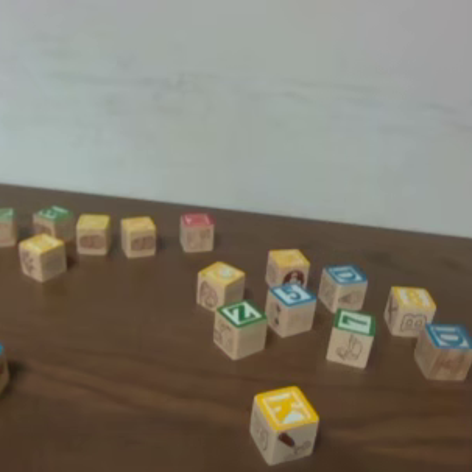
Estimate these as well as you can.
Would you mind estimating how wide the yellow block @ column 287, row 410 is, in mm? 28 millimetres
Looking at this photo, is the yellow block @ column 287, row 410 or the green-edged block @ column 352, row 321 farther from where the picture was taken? the green-edged block
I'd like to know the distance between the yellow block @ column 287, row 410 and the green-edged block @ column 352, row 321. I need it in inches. 4.5 inches
